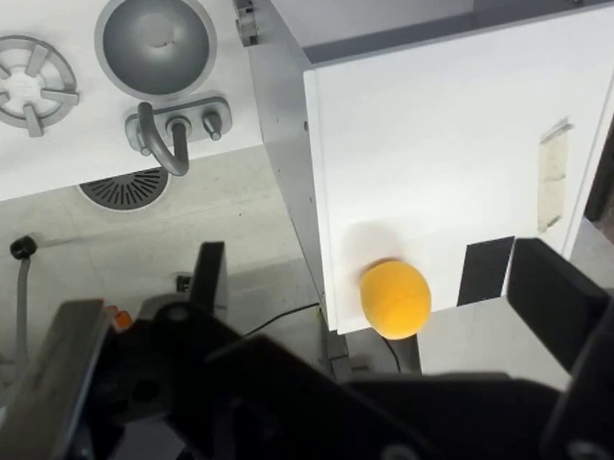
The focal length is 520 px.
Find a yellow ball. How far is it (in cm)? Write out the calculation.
Position in the image: (395, 300)
Edges: (394, 259), (394, 339)
Size in the image = 339 - 259 = 80 px
Actual size: about 7.2 cm
Distance = focal length * actual size / size in the image = 520 * 7.2 / 80 = 46.8 cm
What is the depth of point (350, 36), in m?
0.594
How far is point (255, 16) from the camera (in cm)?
56.3
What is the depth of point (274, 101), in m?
0.560
